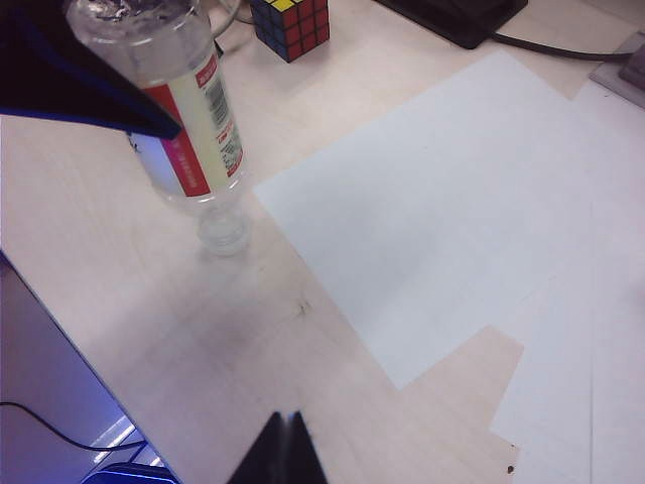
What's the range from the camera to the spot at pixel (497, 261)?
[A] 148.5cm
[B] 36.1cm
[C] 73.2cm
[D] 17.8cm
B
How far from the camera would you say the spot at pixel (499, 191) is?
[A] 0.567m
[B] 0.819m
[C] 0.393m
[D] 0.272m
C
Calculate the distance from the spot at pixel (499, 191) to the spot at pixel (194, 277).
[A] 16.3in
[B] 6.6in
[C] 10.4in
C
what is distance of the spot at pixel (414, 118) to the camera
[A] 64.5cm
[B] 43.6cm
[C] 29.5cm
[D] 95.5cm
B
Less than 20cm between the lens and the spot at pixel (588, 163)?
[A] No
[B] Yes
A
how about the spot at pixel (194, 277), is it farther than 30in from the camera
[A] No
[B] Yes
A
